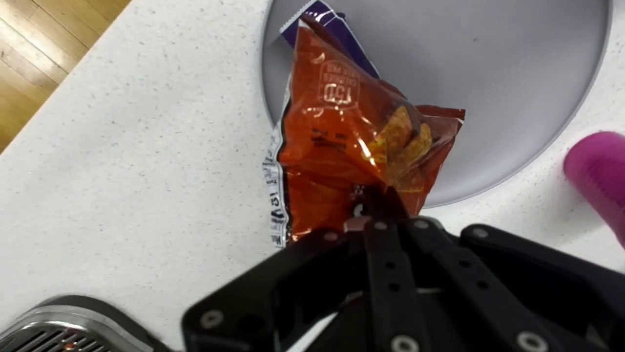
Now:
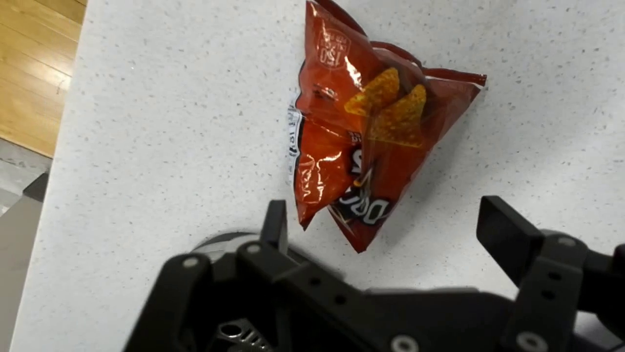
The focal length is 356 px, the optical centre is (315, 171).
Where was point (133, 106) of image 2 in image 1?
[20, 208]
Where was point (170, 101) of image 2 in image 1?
[49, 212]
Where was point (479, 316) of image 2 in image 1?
on the gripper
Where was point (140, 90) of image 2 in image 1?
[28, 201]
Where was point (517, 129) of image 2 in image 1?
hidden
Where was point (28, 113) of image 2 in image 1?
out of view
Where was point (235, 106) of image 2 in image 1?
[97, 225]
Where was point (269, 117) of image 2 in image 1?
[120, 236]
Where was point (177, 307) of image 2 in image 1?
on the gripper
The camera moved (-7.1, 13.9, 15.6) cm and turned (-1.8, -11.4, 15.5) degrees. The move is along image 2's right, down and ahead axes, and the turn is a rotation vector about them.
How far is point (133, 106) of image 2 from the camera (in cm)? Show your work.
In image 1: (20, 208)
Lens distortion: small
Corrected for the turn = (20, 208) rotated by (1.8, 11.4, -15.5) degrees = (140, 252)
Parallax in y = 252 - 106 = 146 px
Pixels from centre = 252 - 171 = 81 px
Depth = (focal length × move down - pixels from centre × move ahead) / parallax = (356 × 13.9 - 81 × 15.6) / 146 = (4948.4 - 1263.6) / 146 = 3684.8 / 146 = 25.2 cm
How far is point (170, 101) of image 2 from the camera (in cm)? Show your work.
In image 1: (49, 212)
Lens distortion: small
Corrected for the turn = (49, 212) rotated by (1.8, 11.4, -15.5) degrees = (163, 250)
Parallax in y = 250 - 101 = 149 px
Pixels from centre = 250 - 171 = 79 px
Depth = (focal length × move down - pixels from centre × move ahead) / parallax = (356 × 13.9 - 79 × 15.6) / 149 = (4948.4 - 1232.4) / 149 = 3716 / 149 = 24.9 cm
